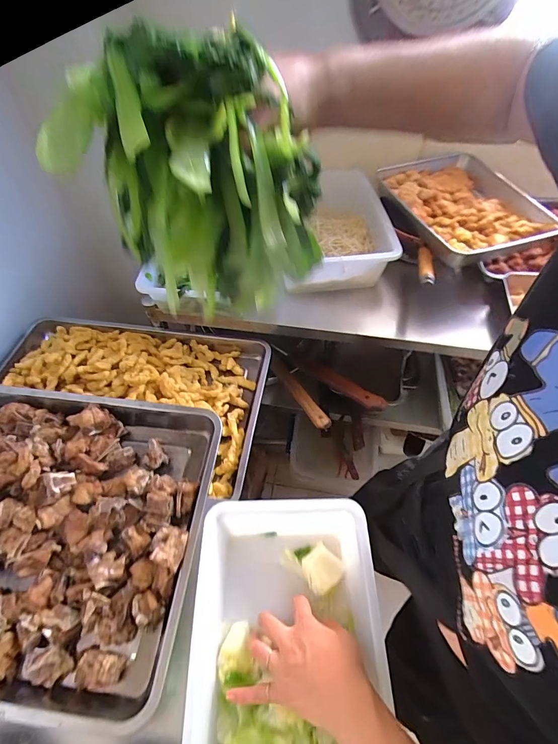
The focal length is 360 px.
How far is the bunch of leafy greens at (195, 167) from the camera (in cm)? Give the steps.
Edges: (106, 34), (315, 266)
Actual size ≈ 22.9 cm
Size in pixels = √((315 - 106)² + (266 - 34)²) = 312 px
Distance = focal length · actual size / size in pixels = 360 · 22.9 / 312 = 26.4 cm
